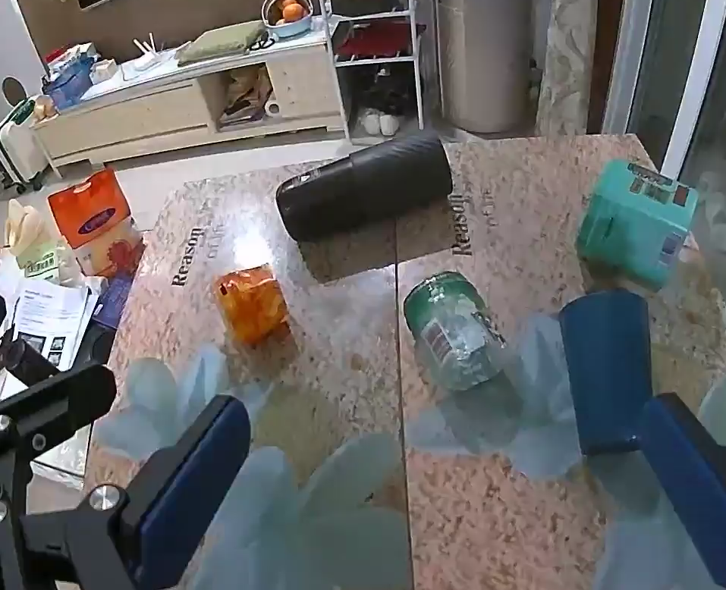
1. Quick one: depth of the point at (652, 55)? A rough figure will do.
About 120 cm.
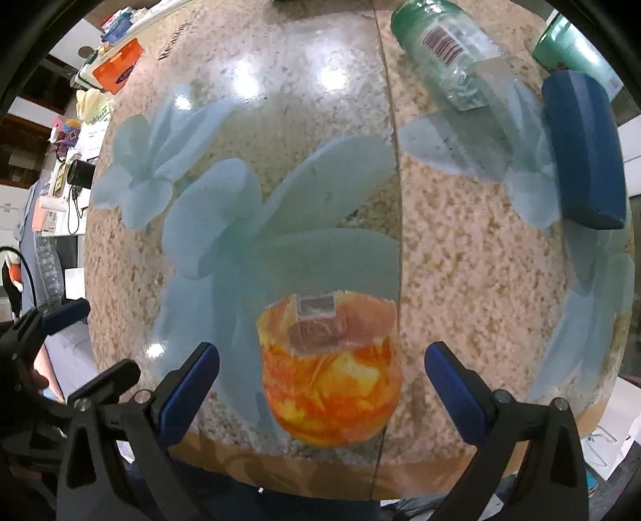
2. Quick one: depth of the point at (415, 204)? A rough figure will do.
About 14 cm.
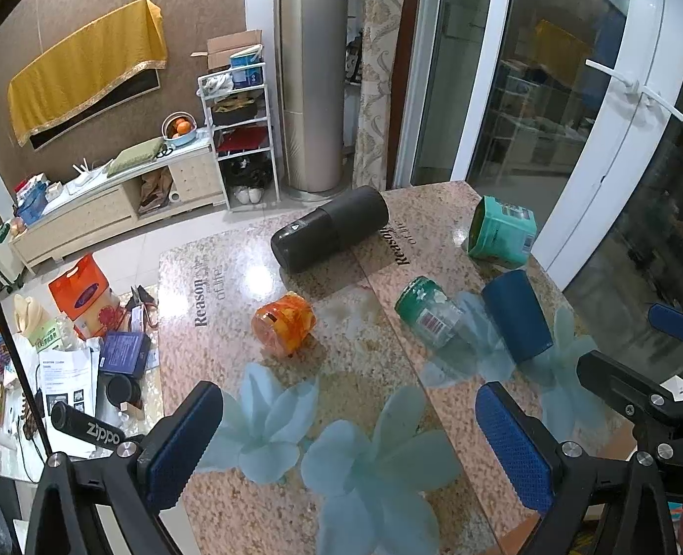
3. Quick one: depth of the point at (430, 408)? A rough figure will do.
About 32 cm.
